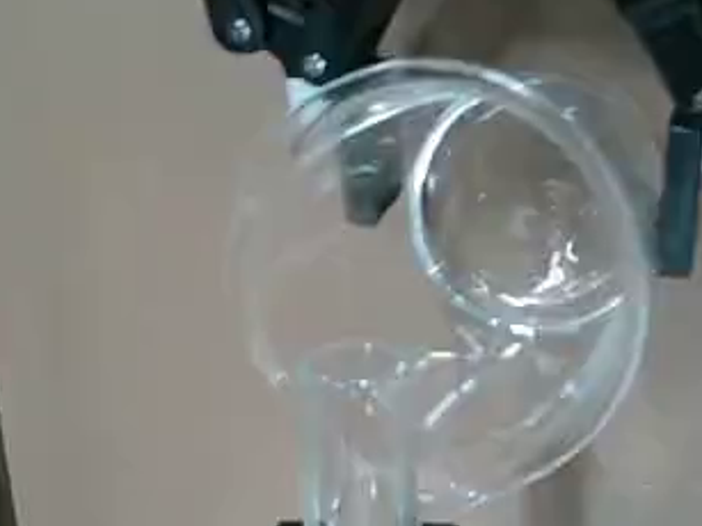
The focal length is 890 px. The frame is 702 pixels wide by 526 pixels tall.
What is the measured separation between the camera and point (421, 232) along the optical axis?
0.235 m

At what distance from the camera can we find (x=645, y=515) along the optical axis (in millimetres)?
248

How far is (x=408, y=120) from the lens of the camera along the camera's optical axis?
0.677ft

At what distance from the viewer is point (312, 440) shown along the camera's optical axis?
0.524ft

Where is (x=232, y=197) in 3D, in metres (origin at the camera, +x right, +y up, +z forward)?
(-0.036, 0.020, 0.275)

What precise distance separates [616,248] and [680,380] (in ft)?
0.272

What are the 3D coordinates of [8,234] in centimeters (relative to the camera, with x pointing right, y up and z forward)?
(-11.5, 0.9, 30.9)

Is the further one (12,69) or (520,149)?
(12,69)

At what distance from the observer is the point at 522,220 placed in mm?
240

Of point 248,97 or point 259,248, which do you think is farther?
point 248,97

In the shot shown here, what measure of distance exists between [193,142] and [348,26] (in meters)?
0.100

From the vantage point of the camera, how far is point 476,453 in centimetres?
19.0

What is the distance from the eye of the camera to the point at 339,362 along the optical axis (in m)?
0.175

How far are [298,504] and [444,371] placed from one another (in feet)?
0.342

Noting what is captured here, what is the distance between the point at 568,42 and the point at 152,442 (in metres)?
0.188

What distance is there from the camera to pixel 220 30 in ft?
0.668

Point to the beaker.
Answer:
(447,284)

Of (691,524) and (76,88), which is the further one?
(76,88)

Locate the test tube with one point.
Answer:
[360, 501]
